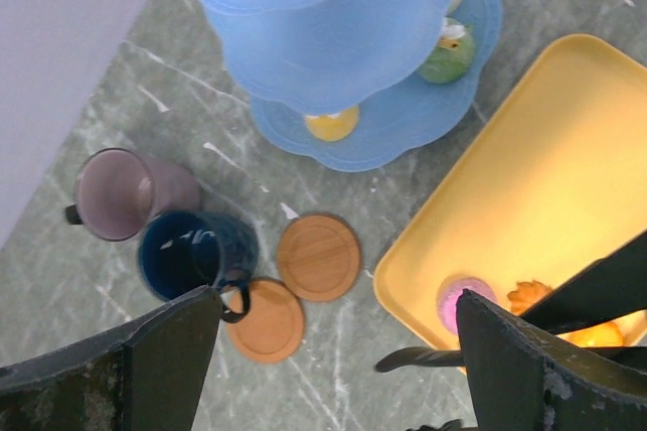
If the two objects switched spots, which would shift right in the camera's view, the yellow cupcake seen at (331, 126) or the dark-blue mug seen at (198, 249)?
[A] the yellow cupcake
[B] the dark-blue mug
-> [B]
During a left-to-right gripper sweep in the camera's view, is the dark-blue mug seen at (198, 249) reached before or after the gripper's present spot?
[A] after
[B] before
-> [B]
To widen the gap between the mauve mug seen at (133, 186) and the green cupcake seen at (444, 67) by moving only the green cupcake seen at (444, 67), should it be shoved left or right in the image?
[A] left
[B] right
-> [B]
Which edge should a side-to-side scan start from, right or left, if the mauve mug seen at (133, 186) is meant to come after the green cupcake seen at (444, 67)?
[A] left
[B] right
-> [B]
